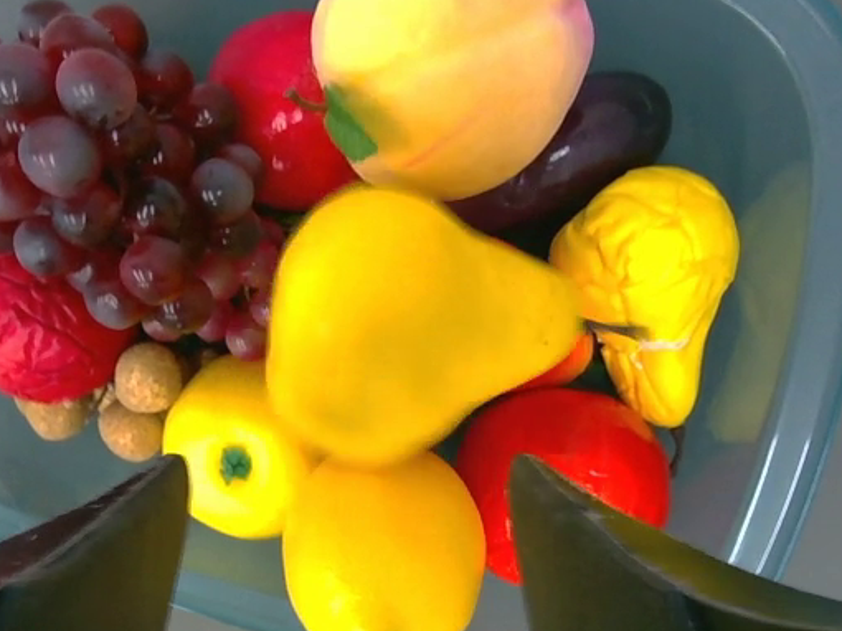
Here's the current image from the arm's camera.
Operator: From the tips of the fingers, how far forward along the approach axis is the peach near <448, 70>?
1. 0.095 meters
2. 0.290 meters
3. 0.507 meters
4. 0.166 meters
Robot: 1
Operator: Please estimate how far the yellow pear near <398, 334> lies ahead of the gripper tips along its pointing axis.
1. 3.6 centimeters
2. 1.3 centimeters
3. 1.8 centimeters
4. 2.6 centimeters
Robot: 1
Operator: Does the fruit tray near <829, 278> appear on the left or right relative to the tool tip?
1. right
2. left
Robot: 1
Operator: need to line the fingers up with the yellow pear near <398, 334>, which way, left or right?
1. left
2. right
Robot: 2
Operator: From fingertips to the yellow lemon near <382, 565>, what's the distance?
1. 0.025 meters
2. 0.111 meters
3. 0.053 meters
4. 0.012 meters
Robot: 3
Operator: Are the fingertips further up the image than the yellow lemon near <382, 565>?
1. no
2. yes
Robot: 2
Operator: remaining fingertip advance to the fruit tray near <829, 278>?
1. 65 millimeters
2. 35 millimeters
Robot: 1
